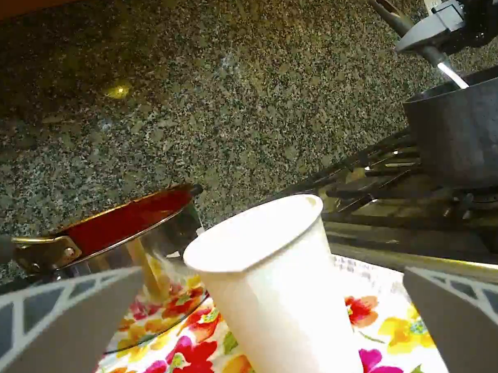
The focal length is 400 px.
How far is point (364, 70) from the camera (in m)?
0.894
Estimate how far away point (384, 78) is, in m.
0.921
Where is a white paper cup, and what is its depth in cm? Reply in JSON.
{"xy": [276, 303], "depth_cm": 19.0}
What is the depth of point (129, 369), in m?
0.335
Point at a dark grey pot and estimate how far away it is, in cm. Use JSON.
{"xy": [487, 127], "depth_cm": 33.0}
